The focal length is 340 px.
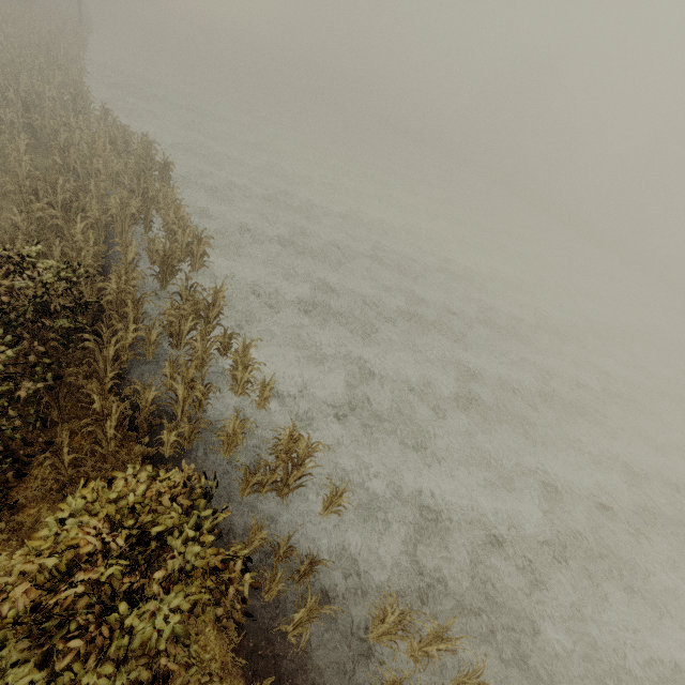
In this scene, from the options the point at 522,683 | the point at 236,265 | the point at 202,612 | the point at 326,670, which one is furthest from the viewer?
the point at 236,265

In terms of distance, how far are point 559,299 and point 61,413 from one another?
97.8 feet

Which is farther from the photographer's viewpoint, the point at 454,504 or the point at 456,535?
the point at 454,504

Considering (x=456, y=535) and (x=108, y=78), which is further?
(x=108, y=78)

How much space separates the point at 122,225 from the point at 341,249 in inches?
409

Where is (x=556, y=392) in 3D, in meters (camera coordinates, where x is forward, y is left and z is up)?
(15.87, -9.89, -2.31)

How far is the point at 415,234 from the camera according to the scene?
1004 inches

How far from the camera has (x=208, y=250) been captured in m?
14.5

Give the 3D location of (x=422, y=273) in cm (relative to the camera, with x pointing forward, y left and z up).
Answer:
(2041, -475, 411)

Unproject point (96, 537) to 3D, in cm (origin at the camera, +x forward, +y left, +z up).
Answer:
(396, 284, -226)

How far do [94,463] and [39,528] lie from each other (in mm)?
1240

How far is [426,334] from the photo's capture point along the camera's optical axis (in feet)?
51.0

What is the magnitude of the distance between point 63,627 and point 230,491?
13.5 ft

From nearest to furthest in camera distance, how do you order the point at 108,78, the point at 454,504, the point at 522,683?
the point at 522,683, the point at 454,504, the point at 108,78

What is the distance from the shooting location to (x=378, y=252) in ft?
67.2

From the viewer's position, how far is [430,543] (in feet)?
28.1

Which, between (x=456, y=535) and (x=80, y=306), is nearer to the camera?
(x=80, y=306)
